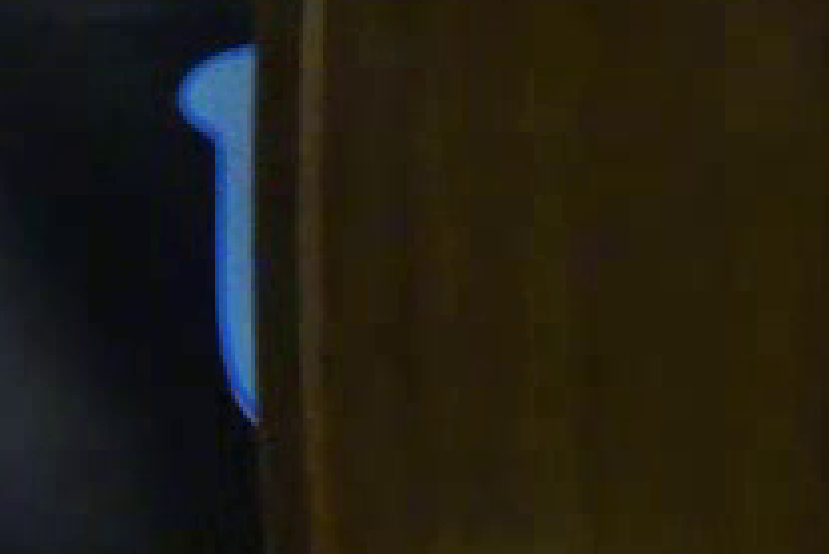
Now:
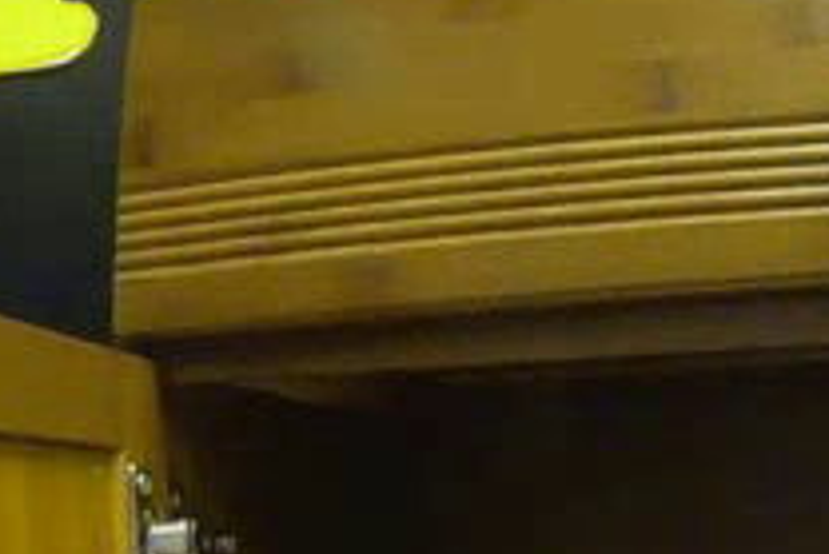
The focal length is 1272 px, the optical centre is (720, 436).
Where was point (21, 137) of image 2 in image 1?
out of view
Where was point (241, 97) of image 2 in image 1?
out of view
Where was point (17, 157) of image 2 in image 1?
out of view
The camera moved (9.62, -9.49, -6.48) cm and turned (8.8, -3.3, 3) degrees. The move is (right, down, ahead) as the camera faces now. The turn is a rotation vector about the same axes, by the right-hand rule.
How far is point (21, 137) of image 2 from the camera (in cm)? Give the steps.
In image 1: out of view, so can't triangulate
Depth ≈ 84.2 cm
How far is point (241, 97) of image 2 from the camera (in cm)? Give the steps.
In image 1: out of view, so can't triangulate
Depth ≈ 41.3 cm
